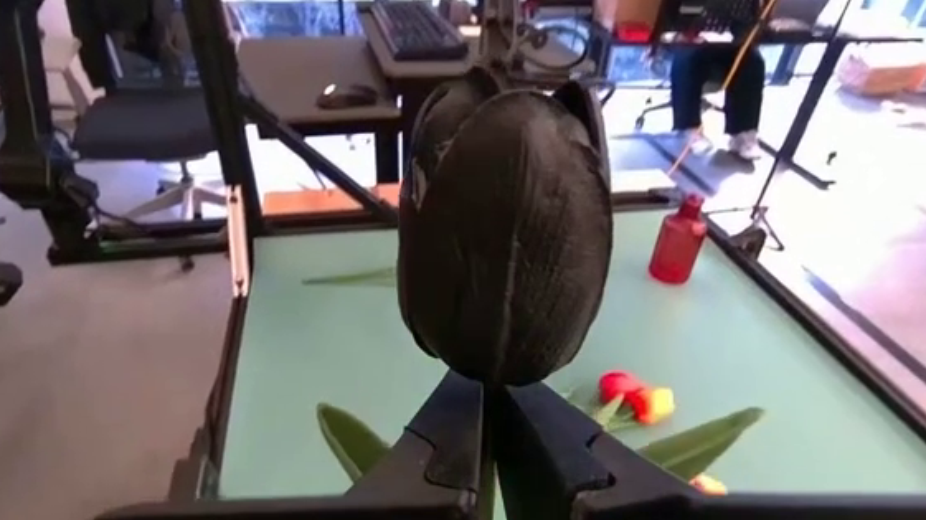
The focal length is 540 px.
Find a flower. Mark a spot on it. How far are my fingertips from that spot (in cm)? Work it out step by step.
Where the fingertips would meet: at (500, 385), depth ≈ 10.9 cm
Flower: at (652, 401), depth ≈ 56.2 cm
Ahead = object depth - fingertip depth = 56.2 - 10.9 = 45.3 cm
Right of the fingertips ≈ 20.4 cm
Down from the fingertips ≈ 9.5 cm
Distance = sqrt(ahead^2 + right^2 + down^2) = sqrt(45.3^2 + 20.4^2 + 9.5^2) = 50.6 cm
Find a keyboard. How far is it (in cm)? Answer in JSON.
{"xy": [421, 37], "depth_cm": 115.0}
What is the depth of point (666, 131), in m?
3.554
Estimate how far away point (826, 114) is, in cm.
393.6
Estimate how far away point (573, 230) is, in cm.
8.4
